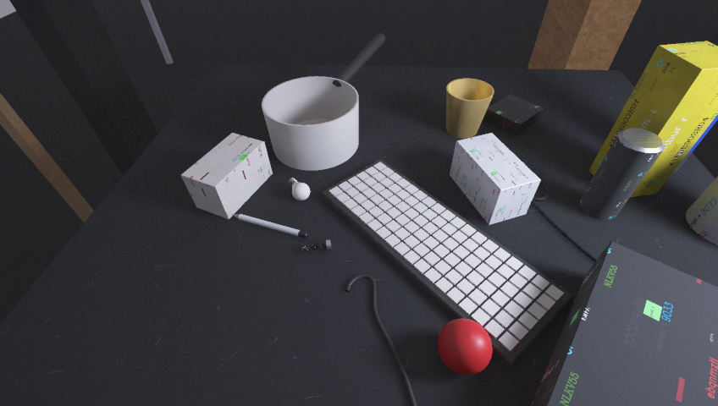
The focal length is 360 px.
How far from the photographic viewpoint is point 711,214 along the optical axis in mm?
498

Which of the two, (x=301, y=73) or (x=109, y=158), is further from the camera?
(x=109, y=158)

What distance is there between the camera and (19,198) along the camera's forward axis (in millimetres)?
1943

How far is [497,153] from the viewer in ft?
1.82

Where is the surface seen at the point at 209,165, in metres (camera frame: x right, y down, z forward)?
(-0.228, -0.058, 0.556)

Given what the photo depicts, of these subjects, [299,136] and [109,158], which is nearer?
[299,136]

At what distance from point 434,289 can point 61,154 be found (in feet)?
8.58

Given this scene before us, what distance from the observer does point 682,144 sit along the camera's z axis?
51.2cm

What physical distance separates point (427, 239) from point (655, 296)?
0.26 m

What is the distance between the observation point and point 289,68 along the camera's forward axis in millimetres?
940

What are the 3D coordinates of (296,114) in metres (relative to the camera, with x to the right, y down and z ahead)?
(-0.126, -0.180, 0.739)

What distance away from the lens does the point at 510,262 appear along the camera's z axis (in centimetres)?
48.1

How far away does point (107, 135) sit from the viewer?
155.1 centimetres

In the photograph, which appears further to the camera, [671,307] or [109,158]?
[109,158]

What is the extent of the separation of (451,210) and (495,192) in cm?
7.2

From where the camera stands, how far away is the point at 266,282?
0.49m

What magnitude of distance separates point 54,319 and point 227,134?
16.40 inches
